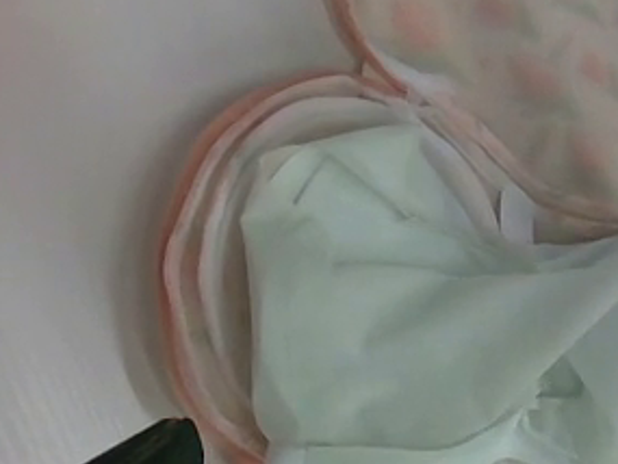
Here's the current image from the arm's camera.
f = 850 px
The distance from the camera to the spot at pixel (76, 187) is 335 millimetres.
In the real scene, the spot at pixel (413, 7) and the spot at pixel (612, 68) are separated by 130 millimetres, point to point.
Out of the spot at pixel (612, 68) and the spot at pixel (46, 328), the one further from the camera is the spot at pixel (612, 68).
